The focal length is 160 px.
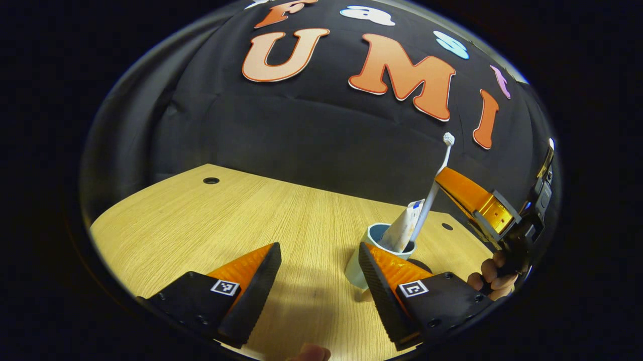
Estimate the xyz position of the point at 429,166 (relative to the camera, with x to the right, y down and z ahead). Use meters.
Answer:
(0.416, -0.081, 0.517)

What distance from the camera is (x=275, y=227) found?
0.340m

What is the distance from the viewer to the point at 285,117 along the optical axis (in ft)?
1.585

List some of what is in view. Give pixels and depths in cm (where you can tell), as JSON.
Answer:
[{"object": "white toothbrush", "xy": [433, 190]}, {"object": "pale blue cup", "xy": [355, 270], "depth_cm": 21.9}, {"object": "wooden worktop", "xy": [250, 225], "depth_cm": 31.9}, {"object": "white toothpaste", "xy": [404, 228], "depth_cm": 15.9}]

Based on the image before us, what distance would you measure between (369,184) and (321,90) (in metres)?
0.412

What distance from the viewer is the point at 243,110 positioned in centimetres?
47.2

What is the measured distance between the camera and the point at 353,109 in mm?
456

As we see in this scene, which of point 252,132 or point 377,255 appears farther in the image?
point 252,132

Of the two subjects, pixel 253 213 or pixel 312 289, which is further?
pixel 253 213

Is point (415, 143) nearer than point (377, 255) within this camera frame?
No

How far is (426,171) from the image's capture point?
52.8 cm

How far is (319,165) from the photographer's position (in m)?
0.556

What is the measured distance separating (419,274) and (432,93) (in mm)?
622

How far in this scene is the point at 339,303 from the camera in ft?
0.602

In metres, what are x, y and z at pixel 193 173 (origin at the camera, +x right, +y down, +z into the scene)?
(-0.480, -0.046, 0.461)

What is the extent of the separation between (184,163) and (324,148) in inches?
26.77

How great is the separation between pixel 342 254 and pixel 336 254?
0.54 inches

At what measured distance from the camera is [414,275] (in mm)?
79
